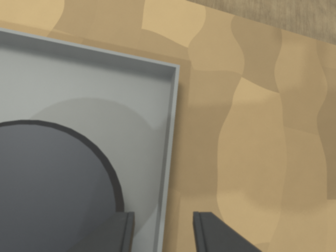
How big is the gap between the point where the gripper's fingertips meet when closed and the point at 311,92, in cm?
16.7

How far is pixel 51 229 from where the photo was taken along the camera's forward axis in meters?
0.12

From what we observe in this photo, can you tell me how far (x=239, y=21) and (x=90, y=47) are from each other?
0.402 ft

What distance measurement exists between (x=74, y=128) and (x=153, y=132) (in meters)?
0.05

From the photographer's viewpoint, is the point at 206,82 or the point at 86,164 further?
the point at 206,82

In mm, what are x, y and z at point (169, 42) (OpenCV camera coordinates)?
(1, -59, 210)

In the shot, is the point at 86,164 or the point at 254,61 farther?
the point at 254,61

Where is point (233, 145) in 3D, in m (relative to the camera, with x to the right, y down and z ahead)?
(0.042, 0.013, 0.190)

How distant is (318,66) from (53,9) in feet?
0.66

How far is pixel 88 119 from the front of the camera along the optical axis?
173 millimetres

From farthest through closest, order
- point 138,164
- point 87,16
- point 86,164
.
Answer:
point 87,16 → point 138,164 → point 86,164

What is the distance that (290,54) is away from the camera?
231mm

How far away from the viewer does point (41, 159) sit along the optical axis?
125 mm

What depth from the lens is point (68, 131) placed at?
134mm

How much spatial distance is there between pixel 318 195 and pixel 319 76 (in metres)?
0.09

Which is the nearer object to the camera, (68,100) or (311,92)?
(68,100)

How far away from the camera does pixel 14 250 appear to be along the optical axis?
111 mm

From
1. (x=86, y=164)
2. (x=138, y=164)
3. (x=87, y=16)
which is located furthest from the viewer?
(x=87, y=16)

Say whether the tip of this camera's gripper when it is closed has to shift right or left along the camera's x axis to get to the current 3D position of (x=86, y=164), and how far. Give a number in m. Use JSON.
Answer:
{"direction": "left", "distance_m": 0.034}

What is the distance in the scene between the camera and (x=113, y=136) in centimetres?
17.2

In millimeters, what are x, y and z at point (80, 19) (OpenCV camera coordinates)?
(-60, -73, 201)

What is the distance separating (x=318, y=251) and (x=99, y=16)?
0.678 feet

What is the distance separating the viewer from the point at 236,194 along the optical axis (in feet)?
0.58

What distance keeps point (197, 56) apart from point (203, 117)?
4.8cm

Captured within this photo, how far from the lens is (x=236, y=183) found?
7.11 inches

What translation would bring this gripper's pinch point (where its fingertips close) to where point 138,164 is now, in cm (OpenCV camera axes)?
(-1.6, -1.1, 6.2)
